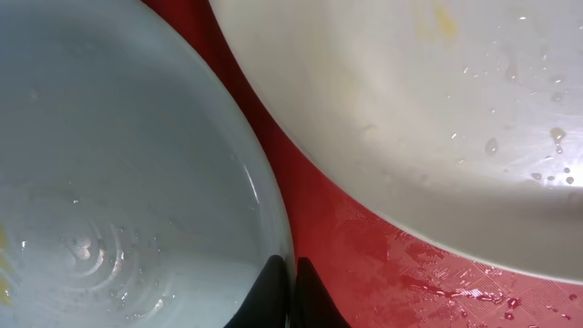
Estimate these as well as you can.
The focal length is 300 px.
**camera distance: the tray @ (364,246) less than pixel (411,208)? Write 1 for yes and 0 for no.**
0

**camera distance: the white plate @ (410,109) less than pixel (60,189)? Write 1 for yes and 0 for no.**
1

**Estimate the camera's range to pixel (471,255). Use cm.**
roughly 7.5 cm

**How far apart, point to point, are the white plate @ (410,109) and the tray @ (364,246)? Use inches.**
roughly 1.9 in

